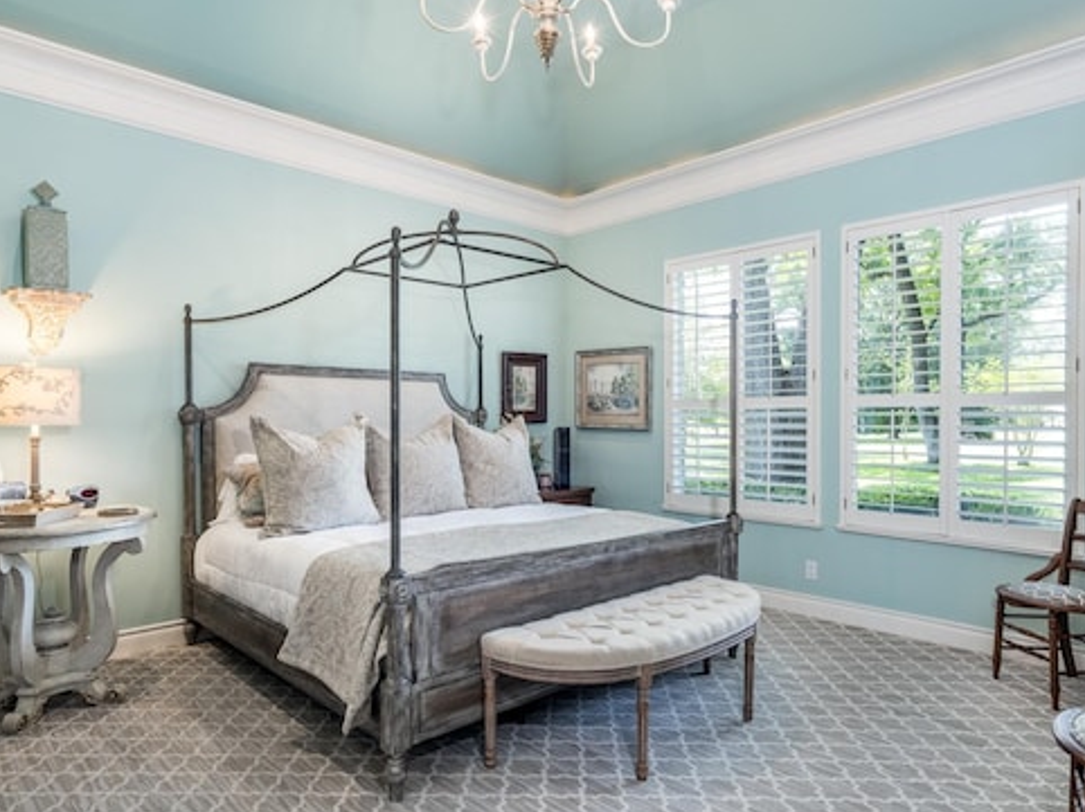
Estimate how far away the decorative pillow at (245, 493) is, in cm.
377.1
